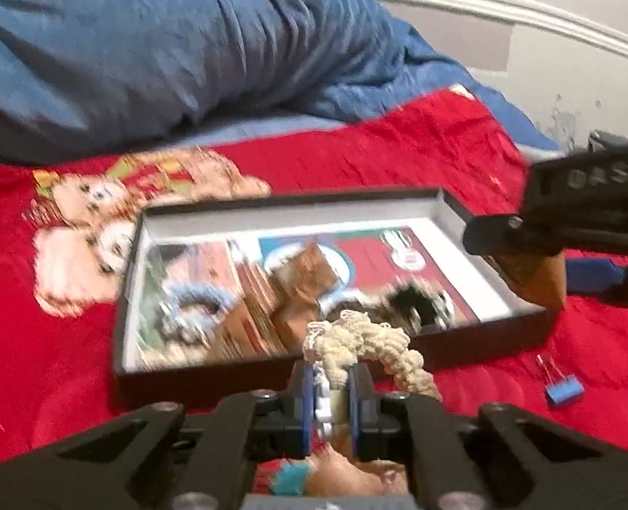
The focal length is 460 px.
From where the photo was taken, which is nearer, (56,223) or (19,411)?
(19,411)

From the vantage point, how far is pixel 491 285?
400 millimetres

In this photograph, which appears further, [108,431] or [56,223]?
[56,223]

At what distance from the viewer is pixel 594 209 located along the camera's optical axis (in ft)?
0.384

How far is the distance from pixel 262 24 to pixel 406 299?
22.40 inches

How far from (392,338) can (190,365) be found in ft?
0.468

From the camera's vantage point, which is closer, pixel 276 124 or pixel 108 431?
pixel 108 431

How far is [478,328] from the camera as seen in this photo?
0.973 feet

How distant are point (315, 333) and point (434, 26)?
4.402 ft

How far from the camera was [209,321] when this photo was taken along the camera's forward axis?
0.336 metres

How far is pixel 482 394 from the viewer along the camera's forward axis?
288mm

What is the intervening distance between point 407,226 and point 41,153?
52.2 centimetres

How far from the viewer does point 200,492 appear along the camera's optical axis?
0.202 feet

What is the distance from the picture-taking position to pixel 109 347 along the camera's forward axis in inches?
12.14

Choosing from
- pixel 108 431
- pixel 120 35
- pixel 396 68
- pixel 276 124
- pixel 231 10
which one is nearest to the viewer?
pixel 108 431

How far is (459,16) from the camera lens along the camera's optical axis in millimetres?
1219

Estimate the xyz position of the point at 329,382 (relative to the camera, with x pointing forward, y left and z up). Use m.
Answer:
(0.132, -0.005, -0.038)

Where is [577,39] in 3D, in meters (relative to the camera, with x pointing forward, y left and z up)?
(1.310, -0.939, 0.784)

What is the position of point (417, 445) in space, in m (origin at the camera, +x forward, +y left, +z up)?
(0.078, -0.019, -0.035)

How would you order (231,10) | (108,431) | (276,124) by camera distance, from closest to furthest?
(108,431)
(231,10)
(276,124)

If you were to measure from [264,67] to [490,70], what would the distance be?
0.920m

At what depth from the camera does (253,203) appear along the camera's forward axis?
1.462ft

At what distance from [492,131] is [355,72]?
12.39 inches
